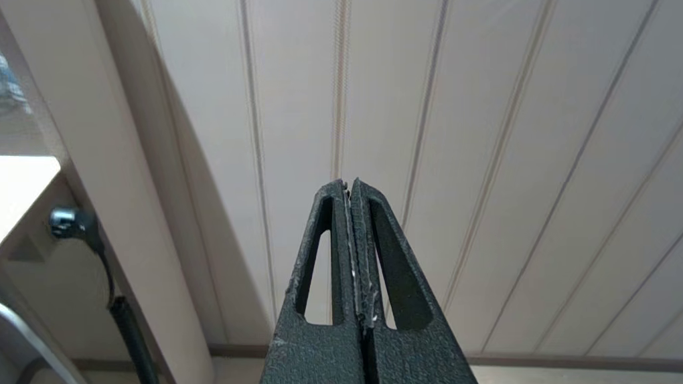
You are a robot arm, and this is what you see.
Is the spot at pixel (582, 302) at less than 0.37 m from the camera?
No.
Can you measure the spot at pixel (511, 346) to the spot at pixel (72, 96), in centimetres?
~88.0 cm.
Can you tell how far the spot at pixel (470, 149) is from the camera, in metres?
~0.573 m.
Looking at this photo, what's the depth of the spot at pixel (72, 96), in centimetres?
~41.4 cm.
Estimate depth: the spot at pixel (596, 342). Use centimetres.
~86.1 cm.
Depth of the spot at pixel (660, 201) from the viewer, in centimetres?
~62.3 cm.
